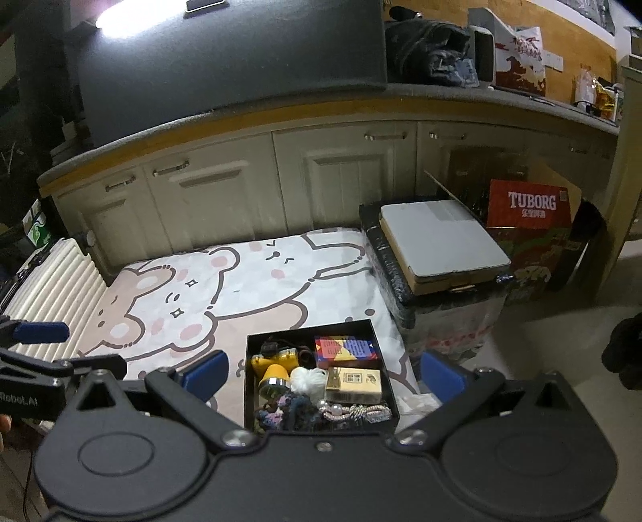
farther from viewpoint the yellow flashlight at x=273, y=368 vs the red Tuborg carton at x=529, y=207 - the red Tuborg carton
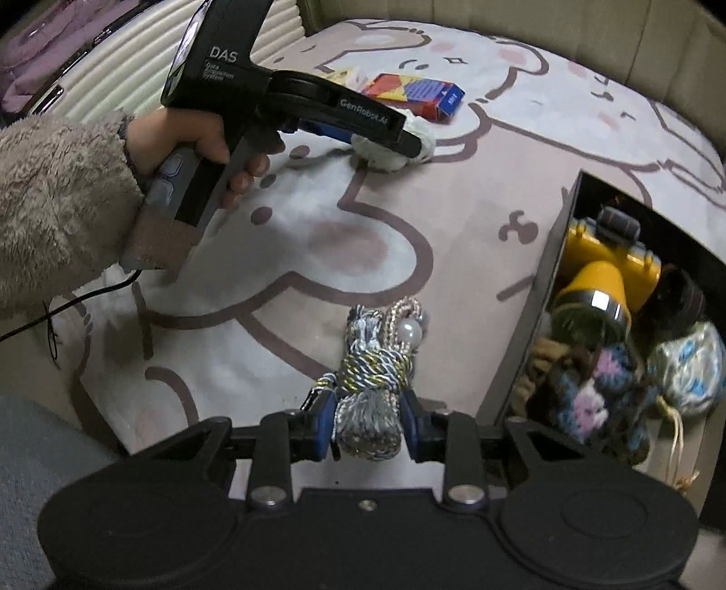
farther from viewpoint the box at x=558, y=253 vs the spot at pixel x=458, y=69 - the spot at pixel x=458, y=69
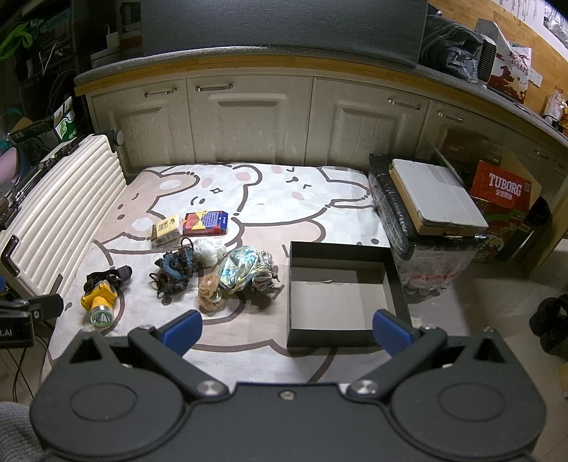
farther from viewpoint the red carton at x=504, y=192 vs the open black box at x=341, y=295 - the red carton
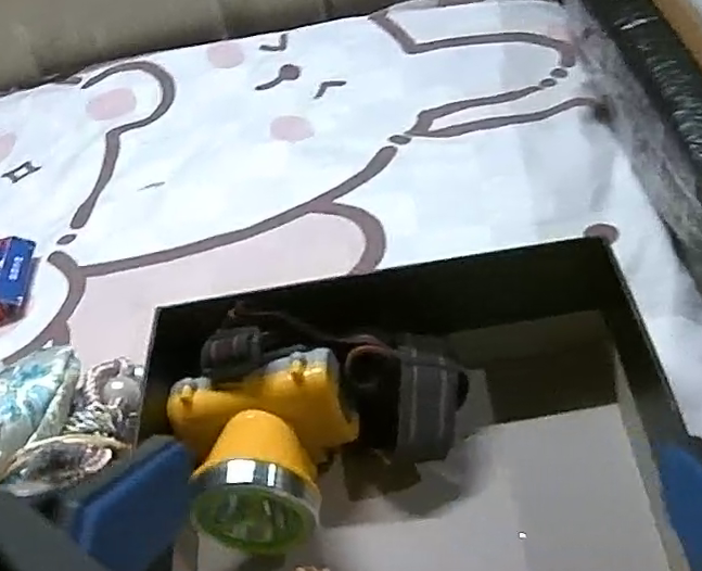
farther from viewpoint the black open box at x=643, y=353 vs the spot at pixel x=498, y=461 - the spot at pixel x=498, y=461
